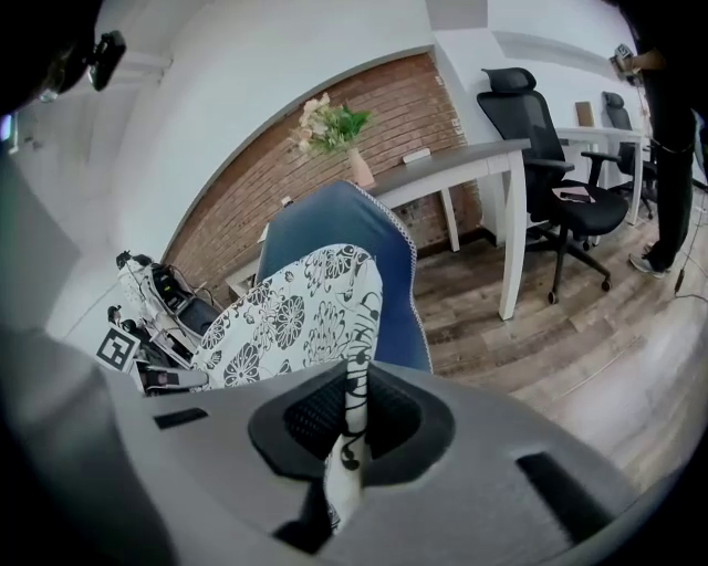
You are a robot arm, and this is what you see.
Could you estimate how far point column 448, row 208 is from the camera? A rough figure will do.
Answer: Its depth is about 1.10 m.
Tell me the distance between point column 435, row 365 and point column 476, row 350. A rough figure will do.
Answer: Somewhere around 0.26 m.
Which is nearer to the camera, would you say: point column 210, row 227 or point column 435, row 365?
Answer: That's point column 435, row 365.
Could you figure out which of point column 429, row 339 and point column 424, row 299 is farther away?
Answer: Point column 424, row 299 lies farther out.
